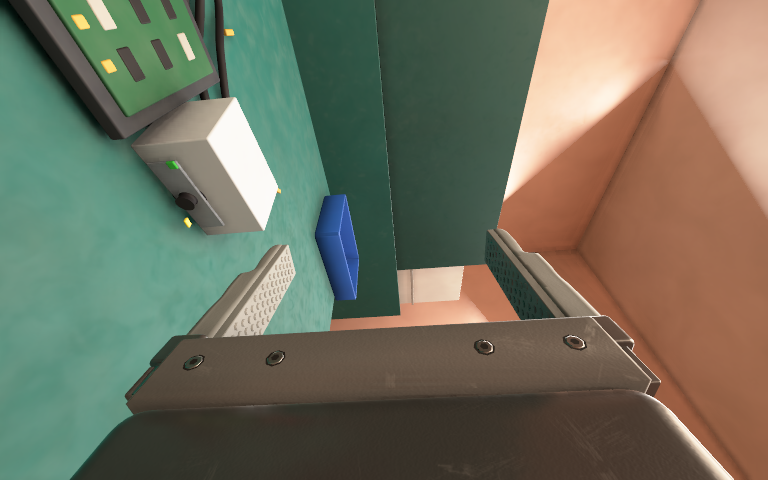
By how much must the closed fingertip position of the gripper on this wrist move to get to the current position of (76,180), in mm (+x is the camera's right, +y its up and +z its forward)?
(-221, 49, 39)

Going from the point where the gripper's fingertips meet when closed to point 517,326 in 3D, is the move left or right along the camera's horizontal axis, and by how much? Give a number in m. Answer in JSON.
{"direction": "right", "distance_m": 0.032}

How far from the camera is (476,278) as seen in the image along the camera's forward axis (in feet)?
7.91

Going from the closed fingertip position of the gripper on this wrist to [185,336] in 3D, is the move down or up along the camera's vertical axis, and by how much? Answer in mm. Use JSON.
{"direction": "down", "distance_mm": 25}

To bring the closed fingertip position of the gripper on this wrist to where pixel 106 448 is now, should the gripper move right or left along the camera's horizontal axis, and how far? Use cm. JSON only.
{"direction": "left", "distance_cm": 5.3}

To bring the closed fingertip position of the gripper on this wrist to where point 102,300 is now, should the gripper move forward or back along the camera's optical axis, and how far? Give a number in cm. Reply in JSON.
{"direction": "forward", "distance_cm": 5.1}

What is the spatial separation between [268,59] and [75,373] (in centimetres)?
57.0

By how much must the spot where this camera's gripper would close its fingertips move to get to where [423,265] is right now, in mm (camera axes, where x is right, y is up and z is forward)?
(192, -118, 1232)

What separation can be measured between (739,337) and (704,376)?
320mm

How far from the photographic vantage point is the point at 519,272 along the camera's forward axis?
4.62 inches

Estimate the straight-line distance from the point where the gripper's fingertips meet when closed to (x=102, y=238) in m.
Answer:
0.22

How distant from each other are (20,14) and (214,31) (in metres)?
0.26

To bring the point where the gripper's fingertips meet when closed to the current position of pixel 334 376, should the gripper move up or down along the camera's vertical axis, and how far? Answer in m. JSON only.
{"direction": "down", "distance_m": 0.023}

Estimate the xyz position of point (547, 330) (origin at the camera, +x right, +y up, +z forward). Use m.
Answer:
(0.040, -0.022, 0.070)

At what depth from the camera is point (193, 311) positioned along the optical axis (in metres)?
0.31

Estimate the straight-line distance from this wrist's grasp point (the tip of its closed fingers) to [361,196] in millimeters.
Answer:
947

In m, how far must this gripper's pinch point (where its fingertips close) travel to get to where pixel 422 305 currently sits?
2.18

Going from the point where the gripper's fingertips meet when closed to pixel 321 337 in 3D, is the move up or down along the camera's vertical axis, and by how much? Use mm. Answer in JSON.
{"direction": "down", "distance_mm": 19}

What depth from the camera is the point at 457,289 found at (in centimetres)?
157.1

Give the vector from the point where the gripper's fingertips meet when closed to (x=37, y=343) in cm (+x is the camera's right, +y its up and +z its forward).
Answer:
(-21.4, -5.6, 1.1)
